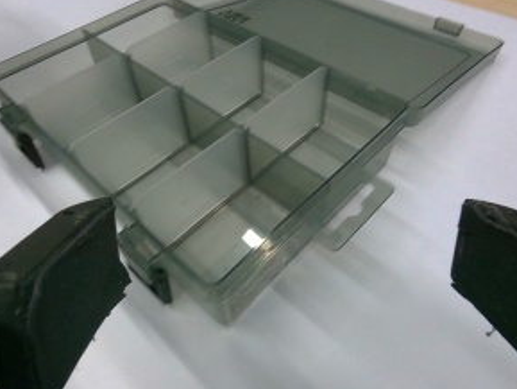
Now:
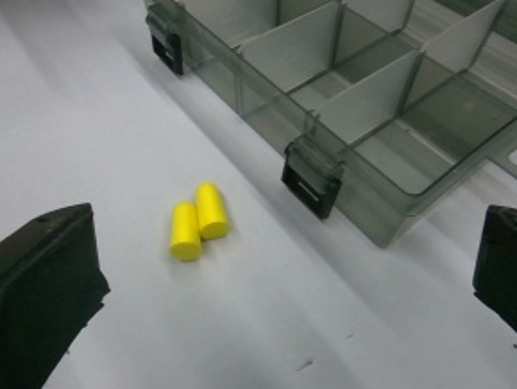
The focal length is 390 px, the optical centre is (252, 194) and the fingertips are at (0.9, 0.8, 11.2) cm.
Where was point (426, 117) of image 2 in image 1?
[279, 181]
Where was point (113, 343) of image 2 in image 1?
out of view
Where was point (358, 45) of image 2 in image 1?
[208, 121]
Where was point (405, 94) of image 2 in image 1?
[246, 164]
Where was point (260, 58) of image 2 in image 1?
[97, 151]
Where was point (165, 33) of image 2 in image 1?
[14, 133]
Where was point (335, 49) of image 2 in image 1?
[187, 126]
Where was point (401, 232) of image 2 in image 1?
[238, 309]
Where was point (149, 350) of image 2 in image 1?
out of view
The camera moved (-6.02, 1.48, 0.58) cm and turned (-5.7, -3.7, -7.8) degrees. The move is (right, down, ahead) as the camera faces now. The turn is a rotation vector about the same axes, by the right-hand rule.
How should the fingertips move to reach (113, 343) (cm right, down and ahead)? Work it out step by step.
Same point in image 1: out of view, so can't triangulate
Depth: about 14.2 cm
Right of the camera = (x - centre x) * depth / focal length = (113 - 252) * 14.2 / 390 = -5.1 cm
Down from the camera = (y - centre y) * depth / focal length = (343 - 194) * 14.2 / 390 = 5.4 cm
Offset = (right, down, depth) - fingertips = (-5.1, 5.4, 14.2) - (0.9, 0.8, 11.2) = (-6.0, 4.6, 3.0) cm
Between the fingers? no
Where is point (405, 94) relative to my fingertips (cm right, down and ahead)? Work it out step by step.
Same point in image 1: (246, 164)
Lens distortion: small
With the camera's turn undone = (246, 164) rotated by (5.7, 3.7, 7.8) degrees = (278, 126)
Parallax in x = 278 - 405 = -127 px
Pixels from centre = 278 - 252 = 26 px
Depth = (focal length * move right - pixels from centre * move ahead) / parallax = (390 * (-6.02) - 26 * 0.58) / (-127) = (-2347.8 - 15.08) / (-127) = -2362.88 / (-127) = 18.6 cm
Right of the camera = (x - centre x) * depth / focal length = (405 - 252) * 18.6 / 390 = 7.3 cm
Down from the camera = (y - centre y) * depth / focal length = (94 - 194) * 18.6 / 390 = -4.8 cm
Offset = (right, down, depth) - fingertips = (7.3, -4.8, 18.6) - (0.9, 0.8, 11.2) = (6.4, -5.6, 7.4) cm
Between the fingers? no
